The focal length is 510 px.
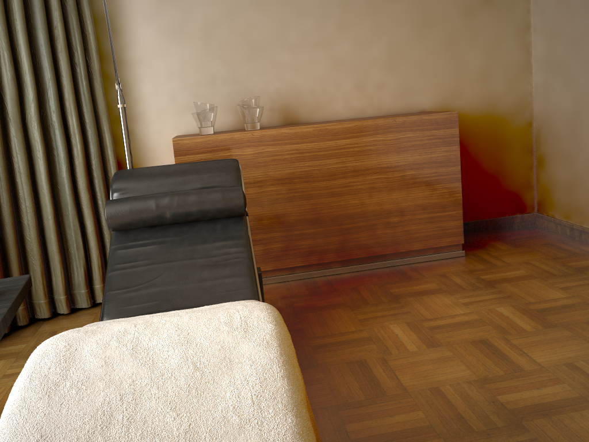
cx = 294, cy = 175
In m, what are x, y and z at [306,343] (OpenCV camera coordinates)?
(0.05, 0.73, 2.19)

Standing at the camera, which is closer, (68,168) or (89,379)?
(89,379)

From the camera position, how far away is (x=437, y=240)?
3101mm

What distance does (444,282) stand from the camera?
2.75 metres

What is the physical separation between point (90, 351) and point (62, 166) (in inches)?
70.6

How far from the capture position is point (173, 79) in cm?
316

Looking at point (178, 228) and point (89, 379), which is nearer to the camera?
point (89, 379)

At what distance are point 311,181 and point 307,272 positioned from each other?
1.80 feet

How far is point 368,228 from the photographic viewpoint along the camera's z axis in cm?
302

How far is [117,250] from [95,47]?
137cm

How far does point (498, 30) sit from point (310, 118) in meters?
1.43

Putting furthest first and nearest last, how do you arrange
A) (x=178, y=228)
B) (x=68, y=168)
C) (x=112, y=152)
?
(x=112, y=152) → (x=68, y=168) → (x=178, y=228)

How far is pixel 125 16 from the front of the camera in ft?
10.1

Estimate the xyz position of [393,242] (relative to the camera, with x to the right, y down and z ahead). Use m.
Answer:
(0.60, 0.40, 3.06)

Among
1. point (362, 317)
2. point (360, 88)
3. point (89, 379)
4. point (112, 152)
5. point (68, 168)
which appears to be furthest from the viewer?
point (360, 88)

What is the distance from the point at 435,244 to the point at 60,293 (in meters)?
2.16

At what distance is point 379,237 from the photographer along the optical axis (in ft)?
9.97

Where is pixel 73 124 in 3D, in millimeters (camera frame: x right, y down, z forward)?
(-1195, -277, 2753)

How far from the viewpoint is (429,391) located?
1.76 m

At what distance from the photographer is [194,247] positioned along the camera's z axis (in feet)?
6.74

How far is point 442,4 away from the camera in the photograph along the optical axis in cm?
338

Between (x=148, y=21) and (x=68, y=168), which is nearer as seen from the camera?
(x=68, y=168)

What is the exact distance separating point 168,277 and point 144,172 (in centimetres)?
55
